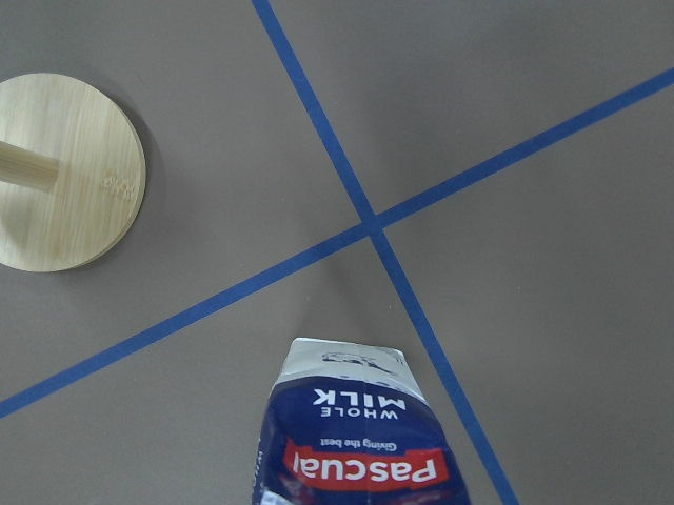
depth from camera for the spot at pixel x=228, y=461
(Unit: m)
Close to 0.327 meters.
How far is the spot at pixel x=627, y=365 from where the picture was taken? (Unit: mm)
Its depth is about 329 millimeters.
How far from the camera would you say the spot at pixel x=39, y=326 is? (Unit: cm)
32.6 centimeters, roughly.
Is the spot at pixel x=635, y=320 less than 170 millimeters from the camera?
no
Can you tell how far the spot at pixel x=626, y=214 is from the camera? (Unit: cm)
It's roughly 32.8 centimeters from the lens.
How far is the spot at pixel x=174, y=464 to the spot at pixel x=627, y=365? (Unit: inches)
12.3 inches
